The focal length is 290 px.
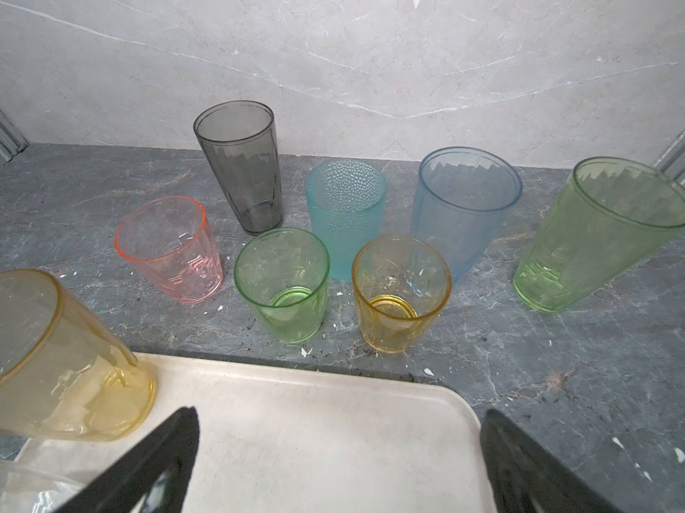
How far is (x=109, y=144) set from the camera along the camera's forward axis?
55.4cm

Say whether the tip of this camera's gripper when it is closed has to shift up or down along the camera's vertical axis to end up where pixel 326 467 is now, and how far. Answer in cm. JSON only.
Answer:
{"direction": "down", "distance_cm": 11.1}

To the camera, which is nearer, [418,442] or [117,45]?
[418,442]

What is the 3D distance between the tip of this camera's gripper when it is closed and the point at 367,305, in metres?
0.131

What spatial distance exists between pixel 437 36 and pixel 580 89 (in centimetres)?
22.3

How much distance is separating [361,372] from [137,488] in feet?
0.767

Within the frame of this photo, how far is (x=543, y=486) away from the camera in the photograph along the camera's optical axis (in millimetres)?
66

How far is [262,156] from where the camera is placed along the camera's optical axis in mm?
305

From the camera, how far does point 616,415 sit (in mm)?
260

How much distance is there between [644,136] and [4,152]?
1.121 metres

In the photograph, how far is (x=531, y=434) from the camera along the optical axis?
252 millimetres

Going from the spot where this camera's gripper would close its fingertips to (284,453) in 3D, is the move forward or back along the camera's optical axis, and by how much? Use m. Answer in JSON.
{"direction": "forward", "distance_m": 0.147}

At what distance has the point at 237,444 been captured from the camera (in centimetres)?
24.6

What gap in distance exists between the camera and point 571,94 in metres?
0.421

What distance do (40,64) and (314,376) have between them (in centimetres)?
64.3

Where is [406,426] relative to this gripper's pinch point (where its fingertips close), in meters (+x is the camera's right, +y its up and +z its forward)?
(0.056, -0.089, 0.159)

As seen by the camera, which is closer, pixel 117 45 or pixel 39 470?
pixel 39 470

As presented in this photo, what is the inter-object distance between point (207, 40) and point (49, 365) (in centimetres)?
43.5

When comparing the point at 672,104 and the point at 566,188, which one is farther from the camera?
the point at 672,104

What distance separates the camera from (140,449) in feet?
0.244

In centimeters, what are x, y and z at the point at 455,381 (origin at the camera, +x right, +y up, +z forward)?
(10.9, -11.3, 27.9)

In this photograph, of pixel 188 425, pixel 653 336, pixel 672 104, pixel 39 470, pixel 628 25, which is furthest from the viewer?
pixel 672 104

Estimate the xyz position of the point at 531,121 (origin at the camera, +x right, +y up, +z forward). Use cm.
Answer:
(29.5, 19.7, 45.2)

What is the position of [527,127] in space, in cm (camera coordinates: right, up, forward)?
(29.3, 19.1, 45.9)

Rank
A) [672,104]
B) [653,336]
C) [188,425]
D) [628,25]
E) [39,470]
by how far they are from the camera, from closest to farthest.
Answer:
[188,425] < [39,470] < [653,336] < [628,25] < [672,104]

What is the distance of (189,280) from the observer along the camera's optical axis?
0.962 ft

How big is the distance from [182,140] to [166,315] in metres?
0.345
